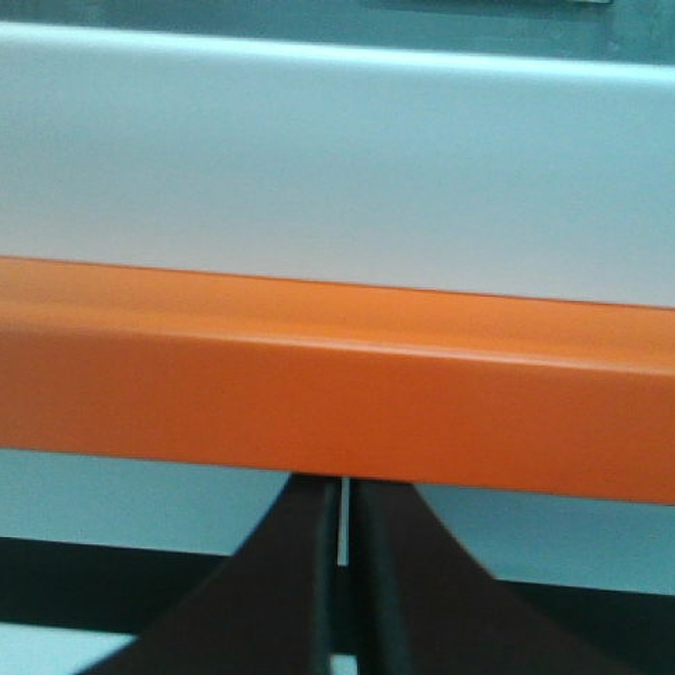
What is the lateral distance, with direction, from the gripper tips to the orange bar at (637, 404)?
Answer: Should be 1.5 in right.
